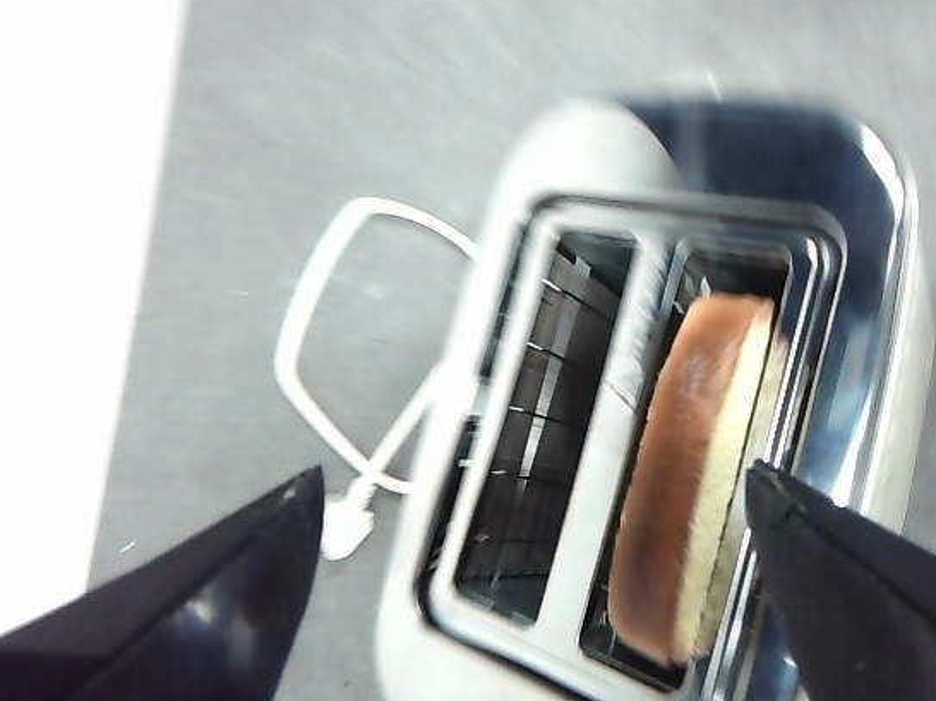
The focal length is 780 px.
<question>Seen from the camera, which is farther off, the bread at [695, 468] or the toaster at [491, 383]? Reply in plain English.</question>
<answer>Of the bread at [695, 468] and the toaster at [491, 383], the more remote from the camera is the toaster.</answer>
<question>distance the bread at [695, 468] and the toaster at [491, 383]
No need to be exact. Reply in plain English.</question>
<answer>The bread at [695, 468] and the toaster at [491, 383] are 9 cm apart.</answer>
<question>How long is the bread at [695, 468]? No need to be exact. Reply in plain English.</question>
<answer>The maximum extent of the bread at [695, 468] is roughly 11 cm.</answer>
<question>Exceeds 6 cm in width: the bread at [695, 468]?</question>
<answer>No.</answer>
